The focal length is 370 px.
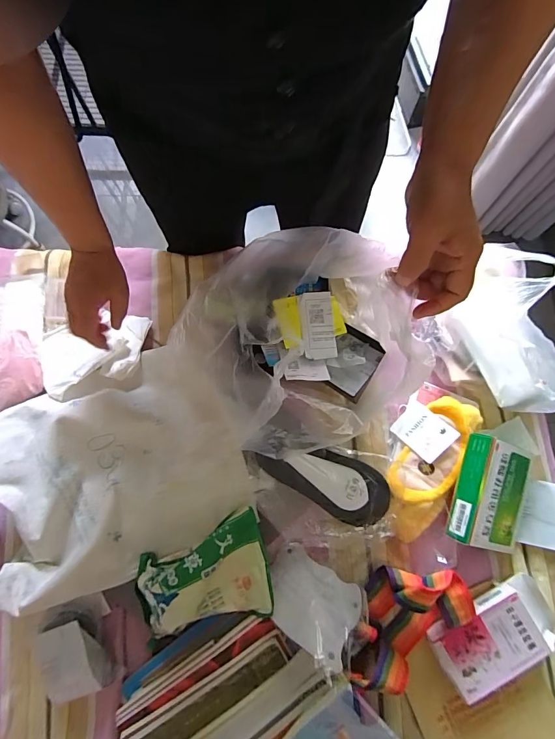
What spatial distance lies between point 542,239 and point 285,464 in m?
1.342

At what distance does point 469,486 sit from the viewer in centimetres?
52.2

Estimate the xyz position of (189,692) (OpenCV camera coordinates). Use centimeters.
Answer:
(-10.3, 38.1, 43.4)

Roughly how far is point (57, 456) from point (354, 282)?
48.4 centimetres

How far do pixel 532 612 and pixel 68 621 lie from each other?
0.627 meters

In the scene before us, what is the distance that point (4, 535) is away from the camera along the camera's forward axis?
1.756 ft

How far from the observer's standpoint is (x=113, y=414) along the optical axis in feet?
1.750

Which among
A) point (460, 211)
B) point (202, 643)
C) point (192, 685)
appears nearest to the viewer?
point (460, 211)

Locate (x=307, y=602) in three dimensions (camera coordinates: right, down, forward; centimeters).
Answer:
(3.7, 29.2, 46.3)

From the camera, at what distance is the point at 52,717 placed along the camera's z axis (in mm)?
498

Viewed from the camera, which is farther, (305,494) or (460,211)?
(305,494)

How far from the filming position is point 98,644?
1.605 ft

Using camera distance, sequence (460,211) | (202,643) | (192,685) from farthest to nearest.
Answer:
(202,643), (192,685), (460,211)

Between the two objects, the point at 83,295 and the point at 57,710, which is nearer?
the point at 83,295

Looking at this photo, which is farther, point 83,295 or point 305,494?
point 305,494

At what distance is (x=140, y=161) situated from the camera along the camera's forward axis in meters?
0.504

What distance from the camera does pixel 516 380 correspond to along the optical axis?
0.558m

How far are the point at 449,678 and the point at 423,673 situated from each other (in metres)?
0.040

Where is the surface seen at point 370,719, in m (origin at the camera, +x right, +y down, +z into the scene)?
(0.089, 0.336, 0.354)

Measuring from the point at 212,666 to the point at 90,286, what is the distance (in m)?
0.483

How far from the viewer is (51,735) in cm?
49.2

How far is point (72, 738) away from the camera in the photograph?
1.610 ft

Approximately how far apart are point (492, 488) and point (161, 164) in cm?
64.3
